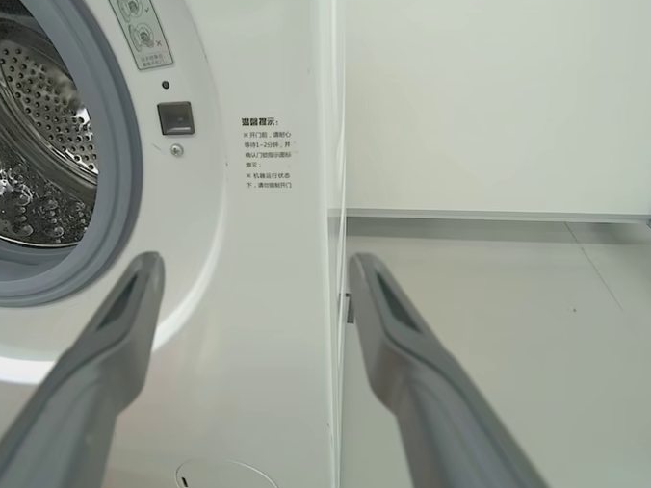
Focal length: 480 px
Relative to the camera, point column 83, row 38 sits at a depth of 247 mm.
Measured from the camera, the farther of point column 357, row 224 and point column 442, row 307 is point column 357, row 224.
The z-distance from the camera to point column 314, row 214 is 291 mm.
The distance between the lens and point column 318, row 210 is 289 mm.
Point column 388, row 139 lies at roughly 880 mm from the camera.
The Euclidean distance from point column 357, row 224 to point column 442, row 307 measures 297 mm.
